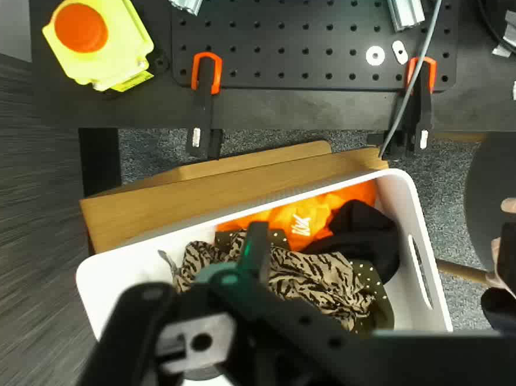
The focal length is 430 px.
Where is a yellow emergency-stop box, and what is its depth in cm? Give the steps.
Position in the image: (118, 53)
Edges: (58, 62), (140, 18)
Apparent size = √((140 - 58)² + (62 - 18)²) = 93 px
Real size ≈ 8.7 cm
Distance = focal length × real size / apparent size = 430 × 8.7 / 93 = 40.2 cm
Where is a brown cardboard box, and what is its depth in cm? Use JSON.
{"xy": [232, 196], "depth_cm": 59.0}
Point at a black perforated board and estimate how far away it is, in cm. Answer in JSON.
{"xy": [293, 41], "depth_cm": 46.2}
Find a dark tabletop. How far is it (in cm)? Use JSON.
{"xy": [303, 110], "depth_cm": 47.5}
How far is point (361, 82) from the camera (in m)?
0.469
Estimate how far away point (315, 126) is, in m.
0.478
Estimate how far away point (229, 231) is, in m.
0.578
